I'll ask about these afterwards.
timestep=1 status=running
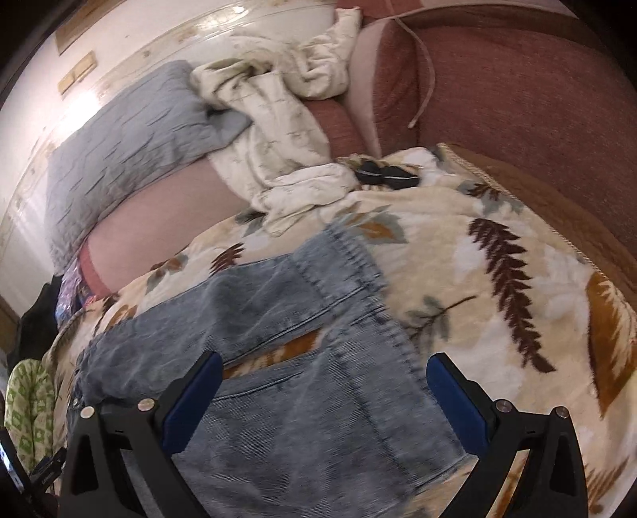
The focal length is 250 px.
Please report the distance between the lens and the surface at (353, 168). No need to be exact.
approximately 16 inches
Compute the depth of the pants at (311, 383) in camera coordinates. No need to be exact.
approximately 7 inches
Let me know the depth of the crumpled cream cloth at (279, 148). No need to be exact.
approximately 16 inches
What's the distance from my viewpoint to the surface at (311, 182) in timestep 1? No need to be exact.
approximately 15 inches
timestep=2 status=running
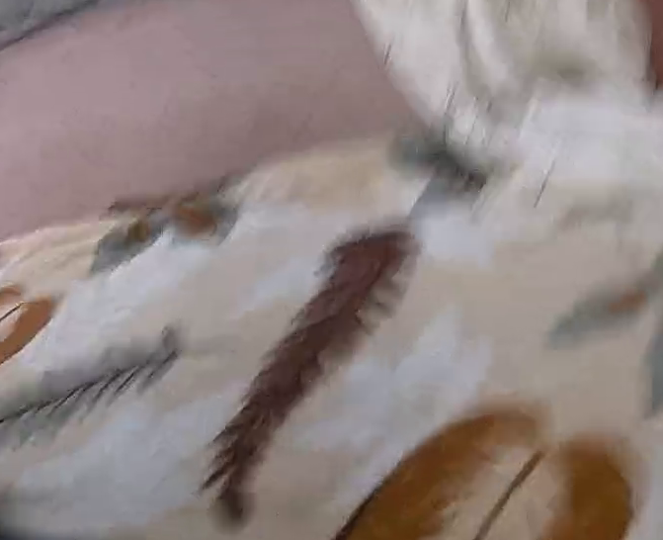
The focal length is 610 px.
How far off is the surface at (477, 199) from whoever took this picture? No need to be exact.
approximately 16 inches
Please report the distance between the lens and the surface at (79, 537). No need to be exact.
approximately 10 inches
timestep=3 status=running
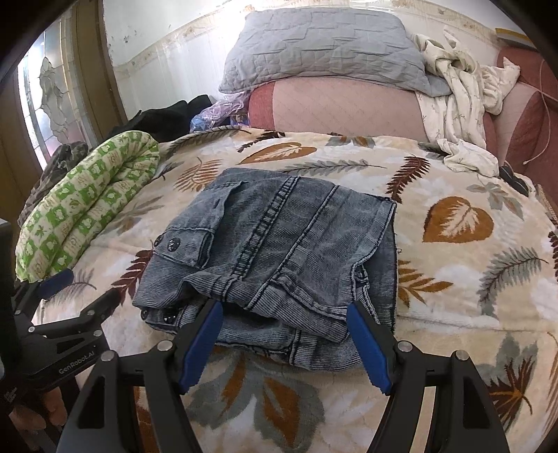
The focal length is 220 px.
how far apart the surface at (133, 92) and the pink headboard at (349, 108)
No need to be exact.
approximately 47 inches
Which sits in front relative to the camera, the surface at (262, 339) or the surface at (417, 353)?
the surface at (417, 353)
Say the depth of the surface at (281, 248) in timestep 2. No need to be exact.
approximately 16 inches
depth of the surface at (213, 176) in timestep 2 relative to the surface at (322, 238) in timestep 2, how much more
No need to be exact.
approximately 3 inches
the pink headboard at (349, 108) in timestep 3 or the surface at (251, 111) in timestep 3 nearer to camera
the pink headboard at (349, 108) in timestep 3
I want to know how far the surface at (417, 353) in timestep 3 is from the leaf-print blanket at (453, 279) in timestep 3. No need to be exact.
approximately 7 inches
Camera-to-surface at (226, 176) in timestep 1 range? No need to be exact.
approximately 17 inches
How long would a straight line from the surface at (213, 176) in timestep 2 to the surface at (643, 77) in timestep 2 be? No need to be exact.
approximately 13 inches
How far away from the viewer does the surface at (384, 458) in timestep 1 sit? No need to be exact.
approximately 5 inches
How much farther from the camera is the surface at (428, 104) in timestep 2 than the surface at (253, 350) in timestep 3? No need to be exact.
13 inches
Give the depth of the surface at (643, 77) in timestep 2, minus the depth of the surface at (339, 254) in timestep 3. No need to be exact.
7 inches
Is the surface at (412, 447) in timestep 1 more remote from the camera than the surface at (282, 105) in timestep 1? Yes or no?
no
